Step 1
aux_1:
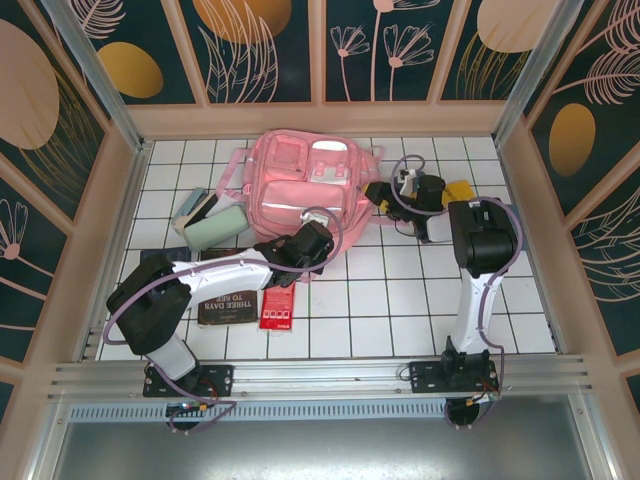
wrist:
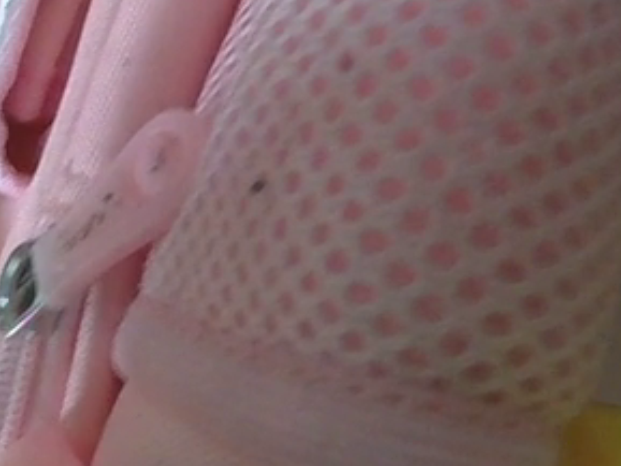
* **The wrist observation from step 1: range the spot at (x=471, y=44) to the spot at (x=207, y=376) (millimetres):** 40
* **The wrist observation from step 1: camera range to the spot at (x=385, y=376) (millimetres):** 77
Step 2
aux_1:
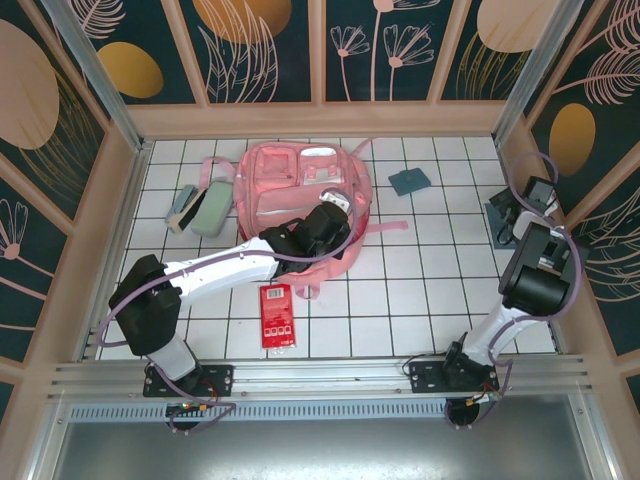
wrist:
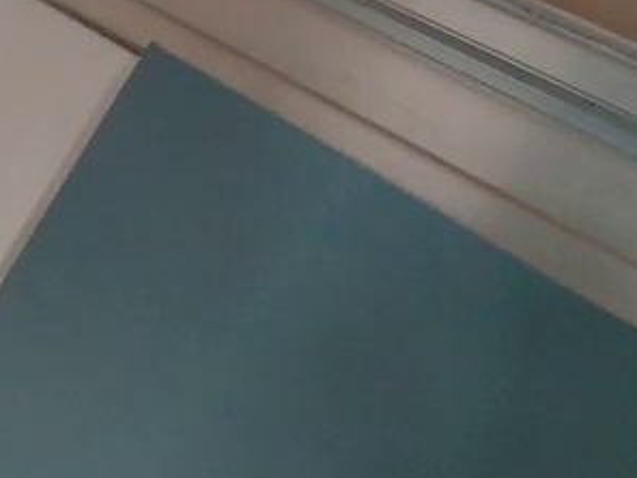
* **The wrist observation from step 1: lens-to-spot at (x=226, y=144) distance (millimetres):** 89
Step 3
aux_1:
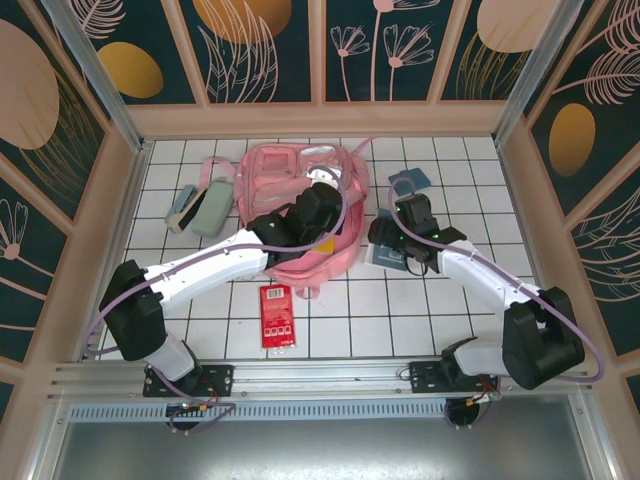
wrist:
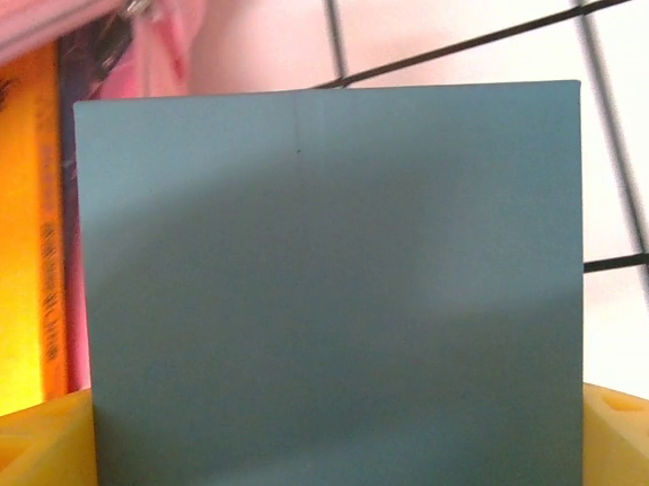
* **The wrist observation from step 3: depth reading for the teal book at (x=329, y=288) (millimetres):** 72
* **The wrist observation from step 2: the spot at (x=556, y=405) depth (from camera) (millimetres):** 131
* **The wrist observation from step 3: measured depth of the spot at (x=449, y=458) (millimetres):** 73
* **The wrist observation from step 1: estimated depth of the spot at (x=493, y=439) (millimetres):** 77
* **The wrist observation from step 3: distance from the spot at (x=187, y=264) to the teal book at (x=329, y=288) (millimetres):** 23
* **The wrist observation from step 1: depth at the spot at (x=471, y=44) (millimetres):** 77
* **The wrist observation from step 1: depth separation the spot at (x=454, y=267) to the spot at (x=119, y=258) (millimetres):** 25
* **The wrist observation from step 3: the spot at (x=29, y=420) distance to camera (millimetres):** 72
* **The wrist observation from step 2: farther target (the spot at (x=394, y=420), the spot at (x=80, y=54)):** spot at (x=80, y=54)
